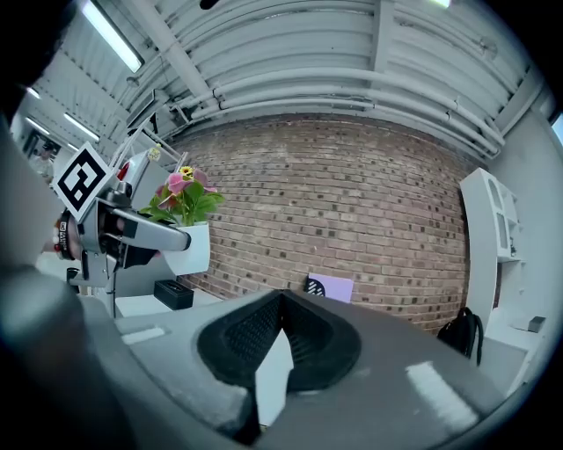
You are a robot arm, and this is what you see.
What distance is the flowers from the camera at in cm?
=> 16.9 cm
